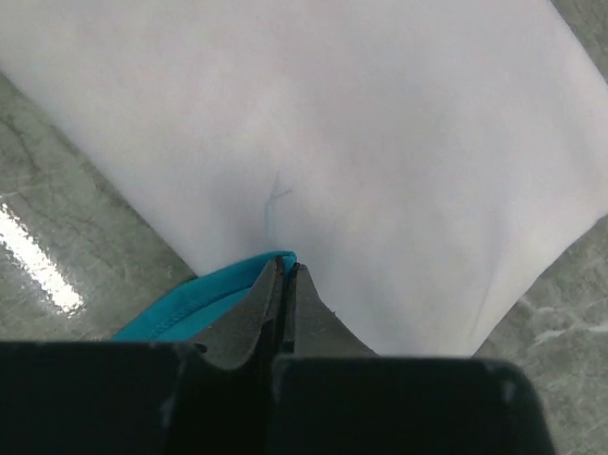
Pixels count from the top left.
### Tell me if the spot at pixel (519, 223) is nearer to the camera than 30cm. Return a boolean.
true

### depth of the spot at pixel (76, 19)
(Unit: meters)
0.155m

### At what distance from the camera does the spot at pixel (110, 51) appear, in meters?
0.158m

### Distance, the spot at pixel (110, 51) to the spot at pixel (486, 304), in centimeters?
19.8cm

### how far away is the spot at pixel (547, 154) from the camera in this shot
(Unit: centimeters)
20.6cm

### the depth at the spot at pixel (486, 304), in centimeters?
20.6cm

